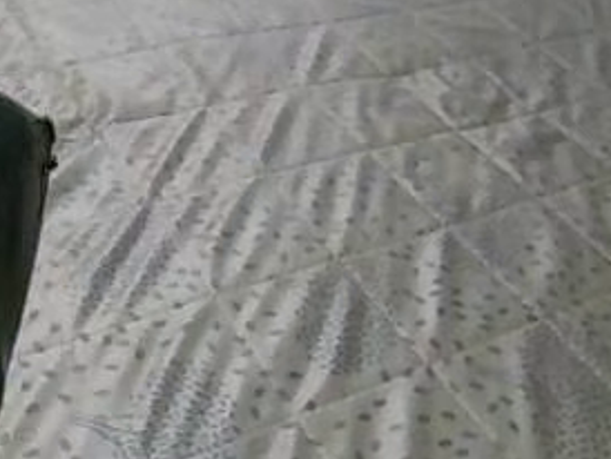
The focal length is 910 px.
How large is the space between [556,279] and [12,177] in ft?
1.95

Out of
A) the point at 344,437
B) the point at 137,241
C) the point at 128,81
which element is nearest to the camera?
the point at 344,437

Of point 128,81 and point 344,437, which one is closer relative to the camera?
point 344,437

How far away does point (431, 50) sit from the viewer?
84.7cm

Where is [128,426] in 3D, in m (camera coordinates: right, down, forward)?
(-0.096, 0.104, 0.506)

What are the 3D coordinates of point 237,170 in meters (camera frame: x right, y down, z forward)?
(-0.051, -0.044, 0.675)

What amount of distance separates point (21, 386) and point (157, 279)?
0.11m

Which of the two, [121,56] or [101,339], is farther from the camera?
[121,56]

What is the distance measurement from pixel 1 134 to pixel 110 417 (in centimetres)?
44.1

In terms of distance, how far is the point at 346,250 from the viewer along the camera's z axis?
631 millimetres

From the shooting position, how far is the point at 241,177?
26.44 inches

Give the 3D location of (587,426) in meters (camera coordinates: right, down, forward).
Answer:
(0.163, 0.113, 0.559)

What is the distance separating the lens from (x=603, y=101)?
82.5 cm

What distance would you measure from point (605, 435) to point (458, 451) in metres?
0.09

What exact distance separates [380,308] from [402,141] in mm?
182

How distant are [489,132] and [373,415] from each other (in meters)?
0.31

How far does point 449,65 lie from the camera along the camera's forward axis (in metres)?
0.83

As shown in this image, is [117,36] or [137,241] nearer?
[137,241]

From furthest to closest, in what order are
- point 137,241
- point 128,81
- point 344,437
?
point 128,81 > point 137,241 > point 344,437

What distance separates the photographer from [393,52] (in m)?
0.83

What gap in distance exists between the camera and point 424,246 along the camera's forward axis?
0.65m

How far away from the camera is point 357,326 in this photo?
1.919 feet

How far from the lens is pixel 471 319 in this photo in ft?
1.98
